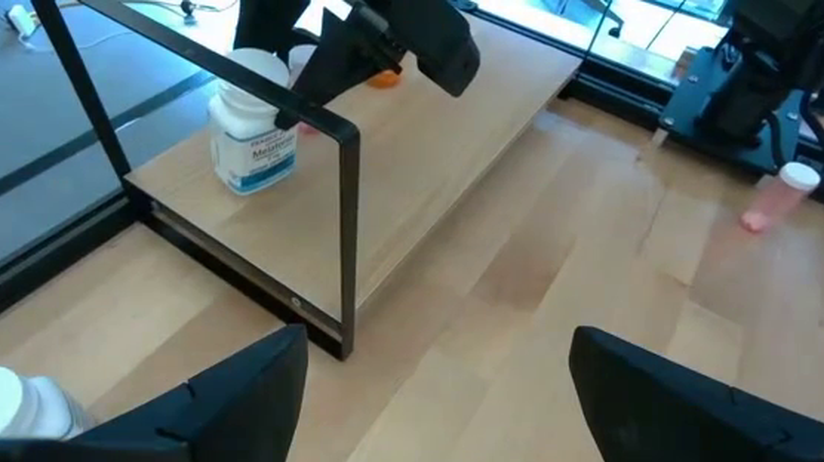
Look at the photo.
Q1. What's the forward offset of the pink bottle at 781,193 from the fingertips along the tool axis?
(A) 30 cm
(B) 57 cm
(C) 16 cm
(D) 107 cm
A1. (A) 30 cm

Q2. Exercise: find the lateral displacement from the fingertips to the white bottle at 251,147.
(A) left 10 cm
(B) right 10 cm
A2. (A) left 10 cm

Q3. if the hand moves 10 cm straight ahead, does it still fall short of the white bottle at 251,147
(A) Yes
(B) No
A3. (A) Yes

Q4. If I wanted my jaws lined up with the pink bottle at 781,193, how far would I slide sideways?
(A) right 32 cm
(B) left 32 cm
A4. (A) right 32 cm

